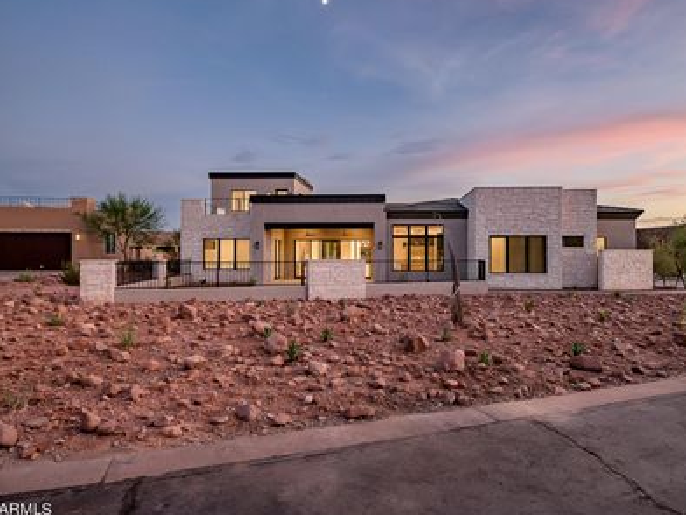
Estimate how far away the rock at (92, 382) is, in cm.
533.6
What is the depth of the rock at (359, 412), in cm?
475.8
